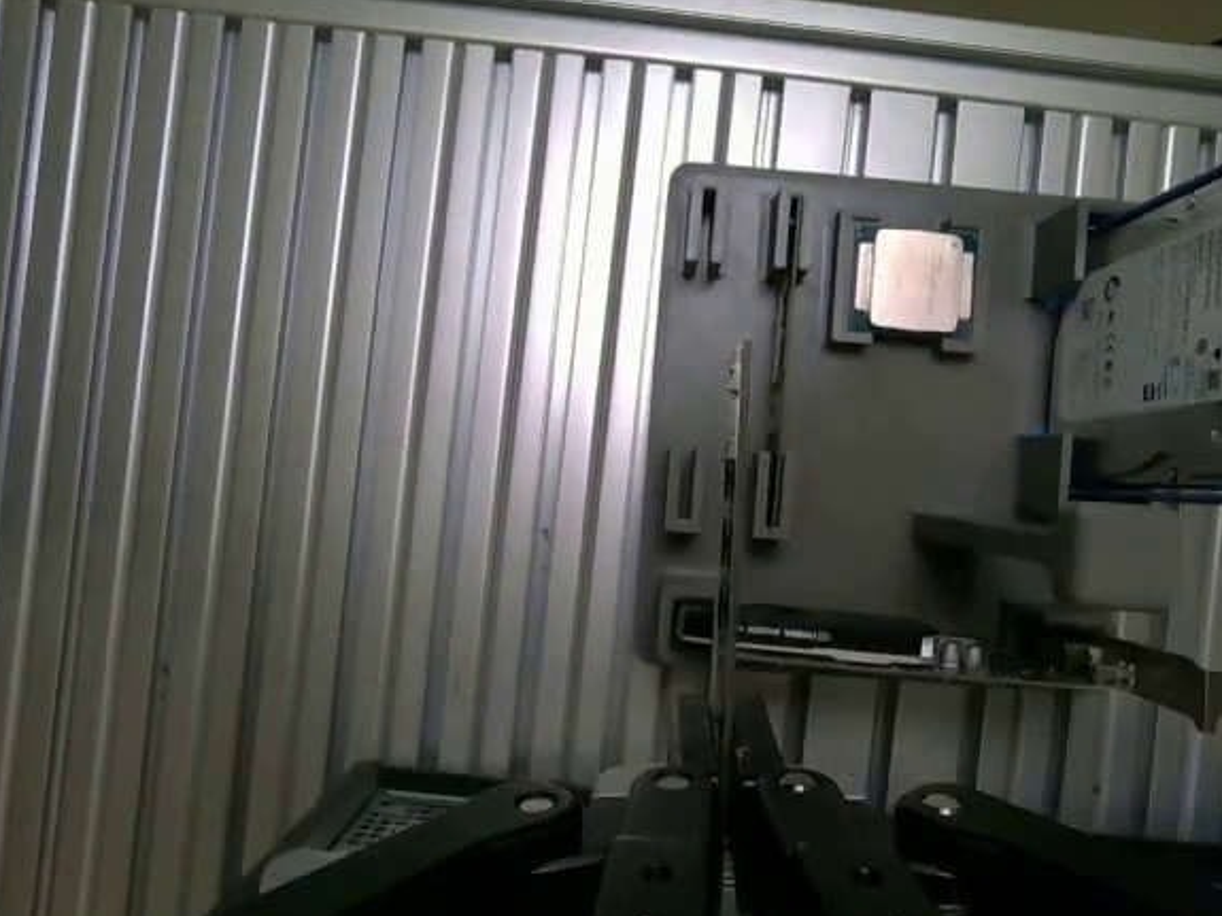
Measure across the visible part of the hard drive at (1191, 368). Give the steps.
Real size ≈ 10.0 cm
Opposite edges: (1191, 194), (1191, 487)
Size in pixels = 487 - 194 = 293 px
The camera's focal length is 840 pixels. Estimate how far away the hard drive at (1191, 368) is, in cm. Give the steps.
Distance = focal length · real size / size in pixels = 840 · 10.0 / 293 = 28.7 cm
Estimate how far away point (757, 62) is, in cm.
37.1
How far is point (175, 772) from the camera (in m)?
0.360
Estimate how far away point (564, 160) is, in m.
0.370
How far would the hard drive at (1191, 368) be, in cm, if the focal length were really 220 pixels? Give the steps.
Distance = focal length · real size / size in pixels = 220 · 10.0 / 293 = 7.5 cm
